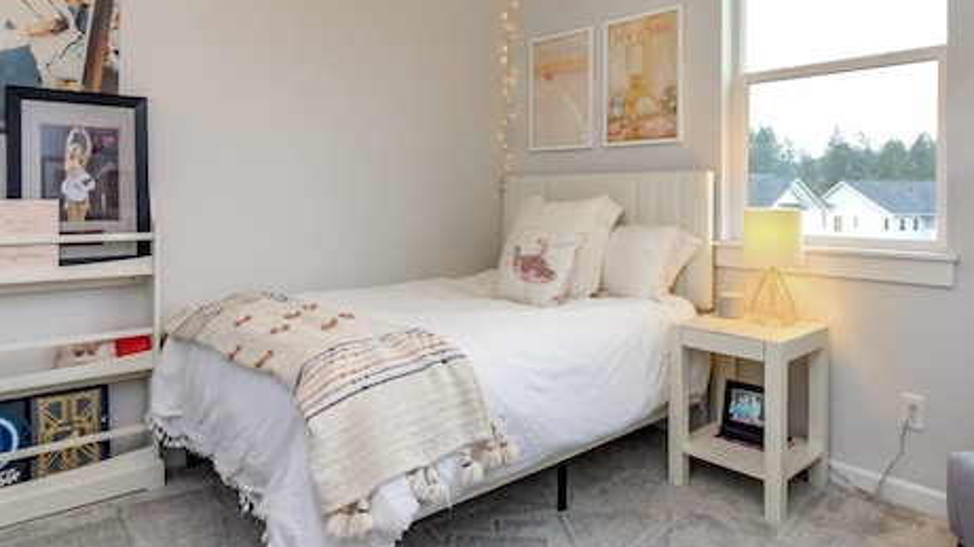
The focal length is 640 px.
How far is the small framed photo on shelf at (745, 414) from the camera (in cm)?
246.3
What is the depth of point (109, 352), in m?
2.355
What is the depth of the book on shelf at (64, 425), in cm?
226.0
